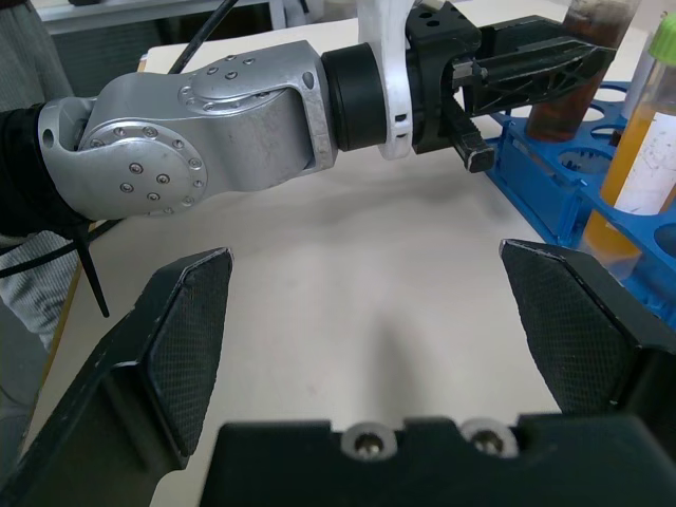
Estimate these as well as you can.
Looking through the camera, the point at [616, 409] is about 6.5 centimeters away.
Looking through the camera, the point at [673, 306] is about 16.3 centimeters away.
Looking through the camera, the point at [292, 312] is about 20.5 centimeters away.
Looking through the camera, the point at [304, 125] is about 17.9 centimeters away.
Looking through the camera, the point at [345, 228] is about 25.1 centimeters away.
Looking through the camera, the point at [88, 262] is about 20.8 centimeters away.
